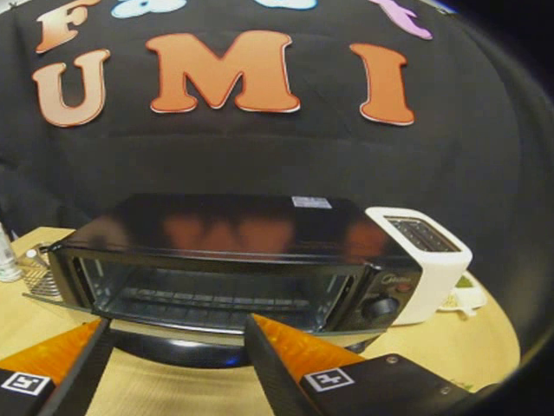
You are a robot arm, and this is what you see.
1. Between pixel column 393, row 363 and pixel column 125, row 99, which is nearer the lens?
Pixel column 393, row 363 sits closer.
2. Need depth of the oven at column 223, row 267 from the camera. (Unit: inches)
Somewhere near 9.3 in.
